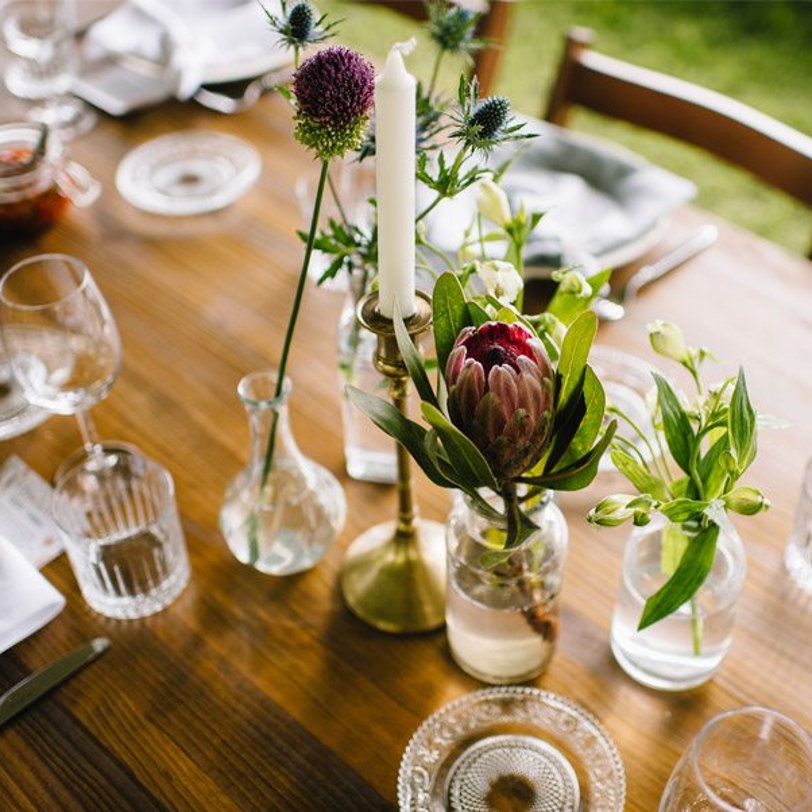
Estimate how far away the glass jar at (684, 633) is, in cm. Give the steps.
Edge pixels: (660, 518), (660, 691)
Real size ≈ 14.3 cm
Apparent size = 691 − 518 = 173 px
Focal length ≈ 1050 px
Depth = focal length × real size ÷ apparent size = 1050 × 14.3 ÷ 173 = 86.8 cm
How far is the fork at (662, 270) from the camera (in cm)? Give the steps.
Edge pixels: (597, 317), (717, 227)
Real size ≈ 18.4 cm
Apparent size = √((717 − 597)² + (317 − 227)²) = 150 px
Depth = focal length × real size ÷ apparent size = 1050 × 18.4 ÷ 150 = 128.8 cm
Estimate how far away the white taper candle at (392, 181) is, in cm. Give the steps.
Edge pixels: (396, 44), (396, 317)
Real size ≈ 17.7 cm
Apparent size = 317 − 44 = 273 px
Depth = focal length × real size ÷ apparent size = 1050 × 17.7 ÷ 273 = 68.1 cm
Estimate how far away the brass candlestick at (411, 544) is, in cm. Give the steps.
Edge pixels: (376, 293), (374, 629)
Real size ≈ 29.7 cm
Apparent size = √((376 − 374)² + (629 − 293)²) = 336 px
Depth = focal length × real size ÷ apparent size = 1050 × 29.7 ÷ 336 = 92.8 cm
